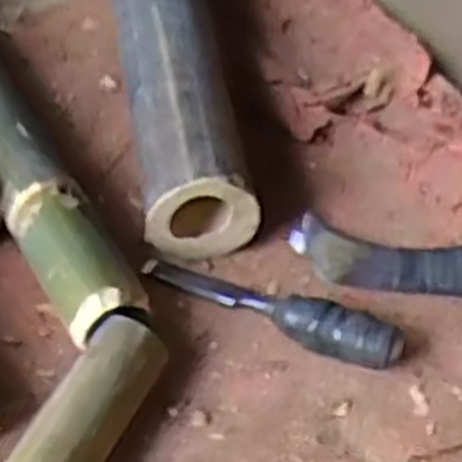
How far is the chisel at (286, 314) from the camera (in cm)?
68.9
